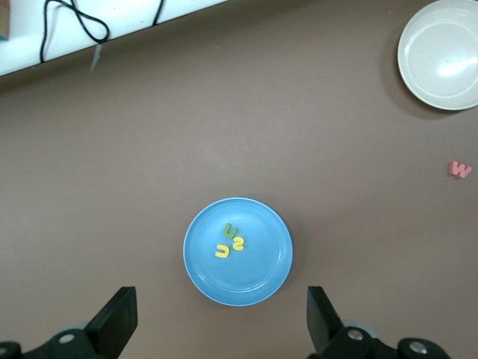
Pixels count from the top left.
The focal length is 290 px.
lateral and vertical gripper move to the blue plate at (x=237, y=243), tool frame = 3 millimetres right and 82 millimetres down
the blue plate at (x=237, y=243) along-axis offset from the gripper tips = 366 millimetres
